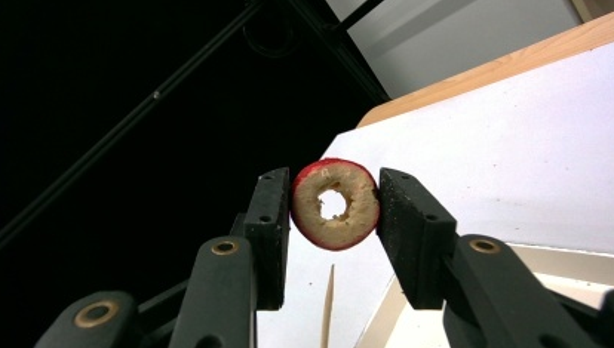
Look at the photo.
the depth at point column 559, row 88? About 0.283 m.
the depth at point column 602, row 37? About 0.307 m.
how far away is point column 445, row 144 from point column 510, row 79 About 0.099 m.
